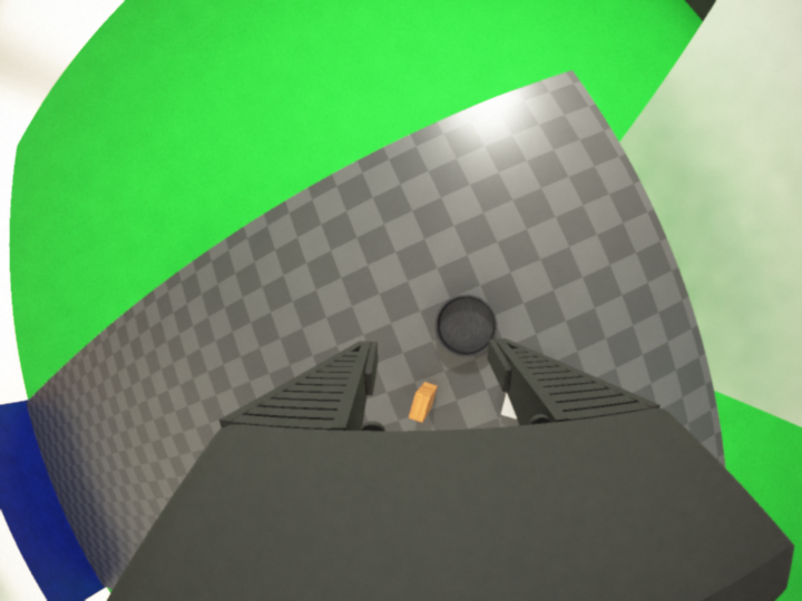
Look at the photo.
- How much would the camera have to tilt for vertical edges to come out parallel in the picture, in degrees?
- about 76°
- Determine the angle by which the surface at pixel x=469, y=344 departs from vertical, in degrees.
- about 89°
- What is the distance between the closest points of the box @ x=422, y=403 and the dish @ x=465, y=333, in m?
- about 0.053 meters
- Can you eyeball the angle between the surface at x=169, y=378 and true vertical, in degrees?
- about 90°
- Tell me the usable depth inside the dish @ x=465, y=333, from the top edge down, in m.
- about 0.017 meters
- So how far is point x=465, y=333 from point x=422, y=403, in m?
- about 0.111 meters
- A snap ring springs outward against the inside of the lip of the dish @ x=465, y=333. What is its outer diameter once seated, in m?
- about 0.076 meters
